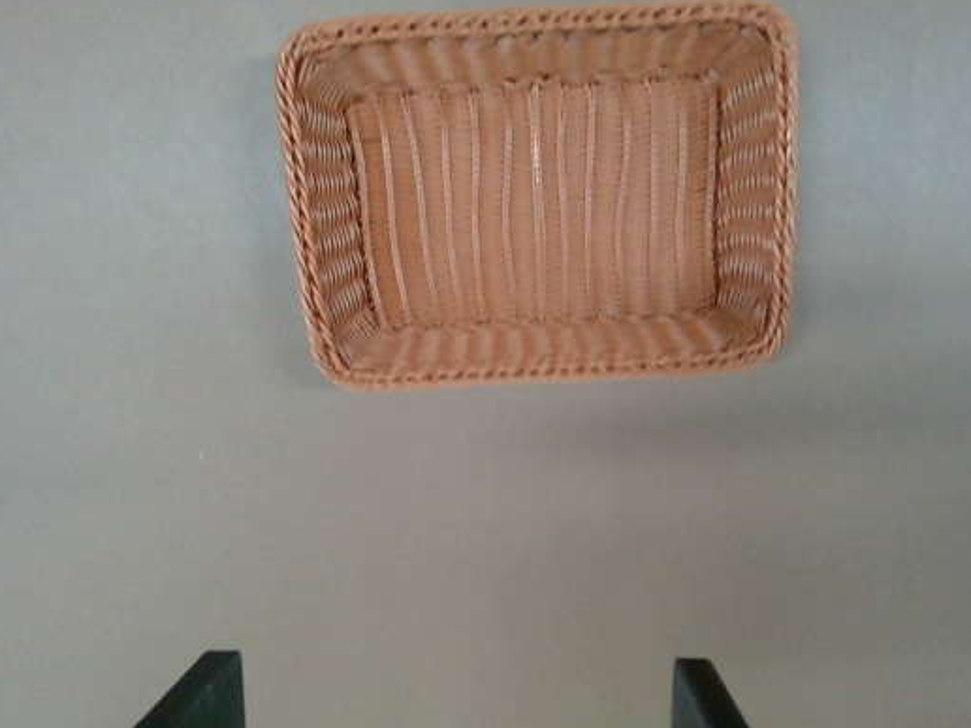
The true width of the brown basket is 9.6 inches.
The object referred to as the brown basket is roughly 13.4 inches long.
